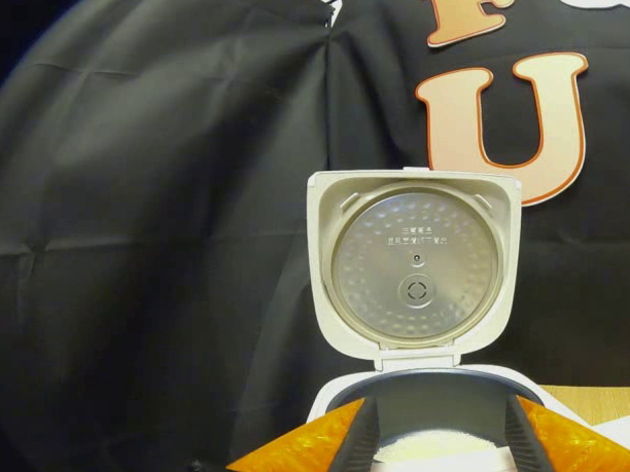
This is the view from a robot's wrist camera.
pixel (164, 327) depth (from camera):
54.8 centimeters
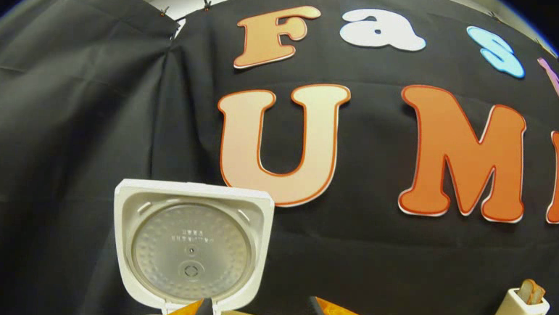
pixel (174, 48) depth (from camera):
81.1 centimeters
